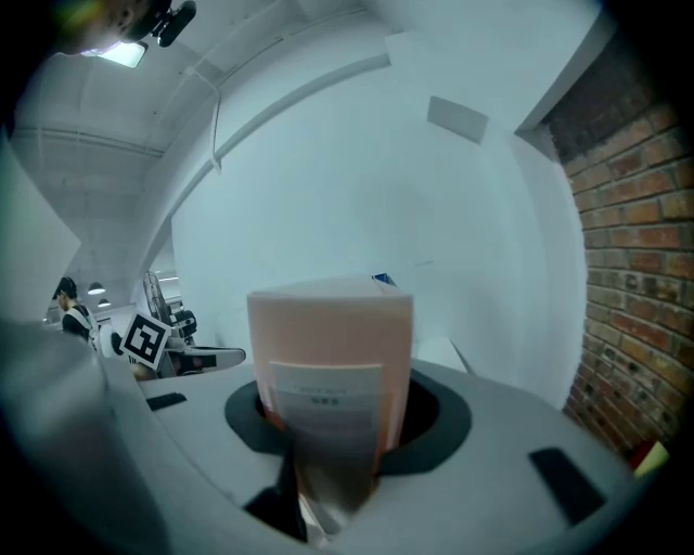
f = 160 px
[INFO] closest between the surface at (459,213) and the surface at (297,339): The surface at (297,339)
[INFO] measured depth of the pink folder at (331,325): 2 inches
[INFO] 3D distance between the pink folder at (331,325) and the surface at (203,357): 11 inches
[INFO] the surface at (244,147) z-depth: 30 inches
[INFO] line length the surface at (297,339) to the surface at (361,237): 24 inches
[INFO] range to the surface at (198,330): 45 inches
